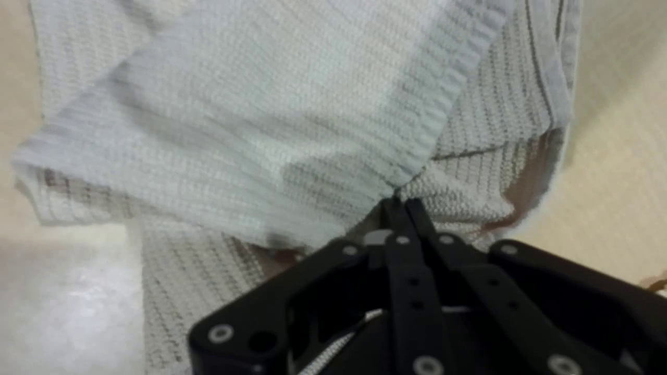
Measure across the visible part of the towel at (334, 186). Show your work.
True size: about 21.6 cm
Edges: (24, 186), (548, 186)
Size in the image = 548 - 24 = 524 px
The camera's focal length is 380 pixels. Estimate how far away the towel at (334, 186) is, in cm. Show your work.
Distance from the camera = focal length * true size / size in the image = 380 * 21.6 / 524 = 15.7 cm
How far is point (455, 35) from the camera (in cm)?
15.7
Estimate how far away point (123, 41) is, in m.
0.15
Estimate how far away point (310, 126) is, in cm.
15.6
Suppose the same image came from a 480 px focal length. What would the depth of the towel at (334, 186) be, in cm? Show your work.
Distance from the camera = focal length * true size / size in the image = 480 * 21.6 / 524 = 19.8 cm
